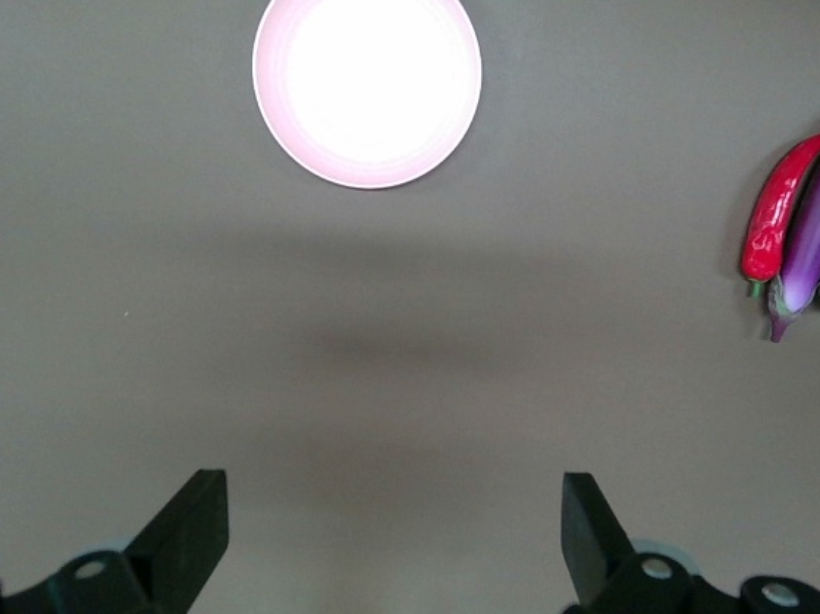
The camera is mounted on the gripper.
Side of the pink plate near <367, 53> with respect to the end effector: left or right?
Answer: Left.
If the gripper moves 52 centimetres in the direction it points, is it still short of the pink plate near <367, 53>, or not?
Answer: No.
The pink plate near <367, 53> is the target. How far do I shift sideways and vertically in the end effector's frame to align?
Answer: 4.8 centimetres to the left, 22.3 centimetres up.
